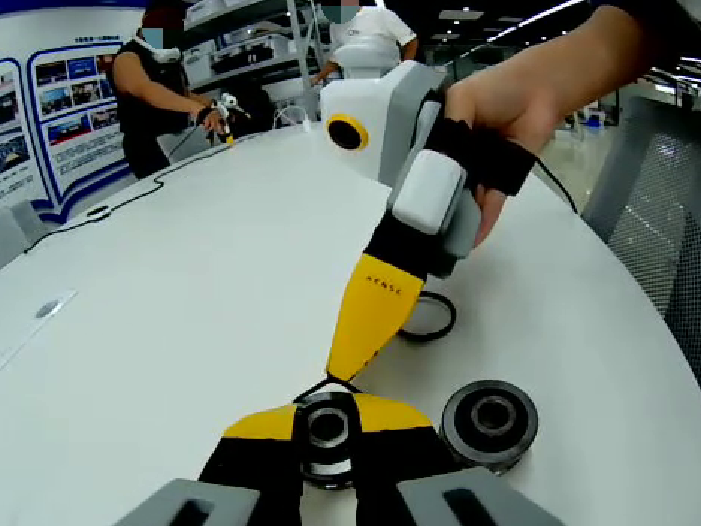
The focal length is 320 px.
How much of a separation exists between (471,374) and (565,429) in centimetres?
6.0

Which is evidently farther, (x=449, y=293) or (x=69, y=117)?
(x=69, y=117)

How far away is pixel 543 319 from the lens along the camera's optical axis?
0.561 ft

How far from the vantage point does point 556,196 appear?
0.33m

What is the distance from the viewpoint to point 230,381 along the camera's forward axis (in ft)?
0.53

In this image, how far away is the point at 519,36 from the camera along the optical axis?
4.87 metres

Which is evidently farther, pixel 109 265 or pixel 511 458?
pixel 109 265

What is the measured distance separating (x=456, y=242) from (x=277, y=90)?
9.753 feet

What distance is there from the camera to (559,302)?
180mm

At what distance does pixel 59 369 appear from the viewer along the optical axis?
0.544ft

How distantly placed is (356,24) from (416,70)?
6.670 feet

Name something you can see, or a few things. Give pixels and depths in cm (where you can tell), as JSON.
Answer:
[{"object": "grey mesh panel", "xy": [689, 253]}, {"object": "round metal wheel", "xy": [326, 435], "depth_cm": 10.7}, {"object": "shelving rack", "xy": [256, 5], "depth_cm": 165.4}, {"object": "wide white tabletop", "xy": [175, 281], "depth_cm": 26.8}]

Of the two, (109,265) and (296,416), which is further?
(109,265)

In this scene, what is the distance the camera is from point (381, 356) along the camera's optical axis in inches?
6.67

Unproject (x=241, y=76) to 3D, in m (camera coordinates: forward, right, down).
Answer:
(2.017, -0.802, -1.429)

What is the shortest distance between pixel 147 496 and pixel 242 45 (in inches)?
100.61

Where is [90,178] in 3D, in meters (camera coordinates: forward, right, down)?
(1.581, -1.774, -0.587)

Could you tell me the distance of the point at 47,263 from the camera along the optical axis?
0.39 meters
